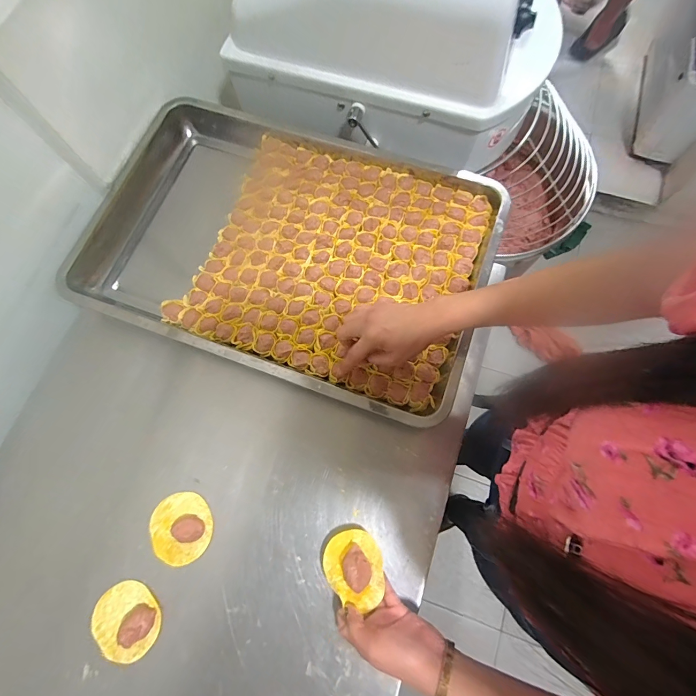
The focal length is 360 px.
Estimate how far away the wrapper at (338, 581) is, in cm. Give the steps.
Opposite edges: (359, 528), (359, 613)
Real span ~ 10.0 cm
Span in the image = 613 - 528 = 85 px
Depth = focal length * real span / span in the image = 360 * 10.0 / 85 = 42.4 cm
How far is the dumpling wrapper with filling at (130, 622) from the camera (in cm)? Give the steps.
Opposite edges: (126, 580), (126, 664)
Real span ~ 10.2 cm
Span in the image = 664 - 580 = 84 px
Depth = focal length * real span / span in the image = 360 * 10.2 / 84 = 43.7 cm
